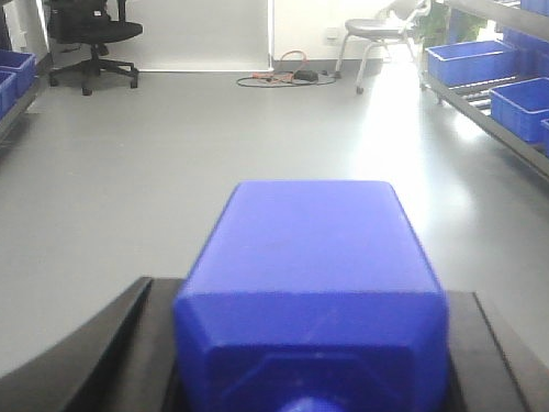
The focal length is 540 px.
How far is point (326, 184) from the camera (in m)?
0.134
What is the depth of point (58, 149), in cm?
285.5
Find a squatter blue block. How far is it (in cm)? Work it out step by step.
Location: (311, 302)
Endpoints: (177, 336), (446, 336)
Size in the image = 446 - 177 = 269 px
Physical size ≈ 4.1 cm
Distance = focal length * physical size / size in the image = 540 * 4.1 / 269 = 8.2 cm
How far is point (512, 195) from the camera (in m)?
2.453
